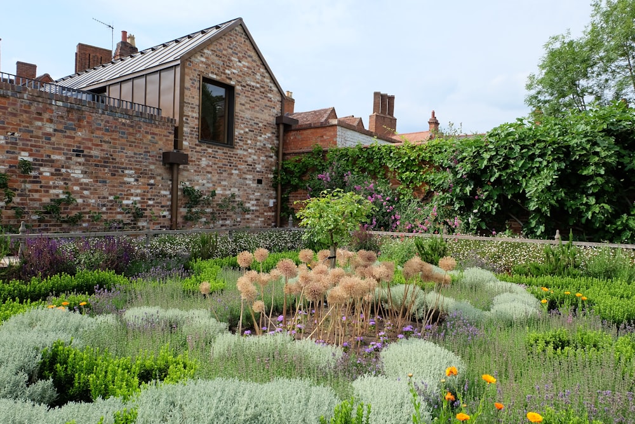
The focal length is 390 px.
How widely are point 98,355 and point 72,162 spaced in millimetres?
6718

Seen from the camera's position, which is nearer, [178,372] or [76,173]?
[178,372]

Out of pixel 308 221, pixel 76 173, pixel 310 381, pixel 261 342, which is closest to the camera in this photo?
pixel 310 381

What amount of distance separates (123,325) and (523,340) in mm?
3421

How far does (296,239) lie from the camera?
972 centimetres

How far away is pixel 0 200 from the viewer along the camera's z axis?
7164mm

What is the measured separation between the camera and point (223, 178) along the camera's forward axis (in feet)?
35.5

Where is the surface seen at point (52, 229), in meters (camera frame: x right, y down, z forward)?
(-5.23, 0.34, 7.74)

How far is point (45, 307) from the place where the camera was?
144 inches

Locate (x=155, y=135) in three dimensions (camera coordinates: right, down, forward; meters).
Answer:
(-3.86, -1.84, 9.38)

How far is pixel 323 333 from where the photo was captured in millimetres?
3795

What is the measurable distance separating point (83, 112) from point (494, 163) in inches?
342

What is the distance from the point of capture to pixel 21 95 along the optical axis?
289 inches

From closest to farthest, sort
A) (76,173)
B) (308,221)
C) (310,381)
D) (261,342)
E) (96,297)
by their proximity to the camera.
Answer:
(310,381) → (261,342) → (96,297) → (308,221) → (76,173)

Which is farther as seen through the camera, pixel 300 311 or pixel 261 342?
pixel 300 311

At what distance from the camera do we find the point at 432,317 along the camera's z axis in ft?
13.9

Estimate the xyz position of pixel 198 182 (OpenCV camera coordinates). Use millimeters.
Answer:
(-3101, -777, 10219)

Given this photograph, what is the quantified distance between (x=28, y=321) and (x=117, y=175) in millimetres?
6267

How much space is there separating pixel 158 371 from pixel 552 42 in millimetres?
23424

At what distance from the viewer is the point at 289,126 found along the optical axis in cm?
1259

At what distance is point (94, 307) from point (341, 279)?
2.62m

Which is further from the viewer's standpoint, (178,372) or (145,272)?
(145,272)

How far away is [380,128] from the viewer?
26.2 meters
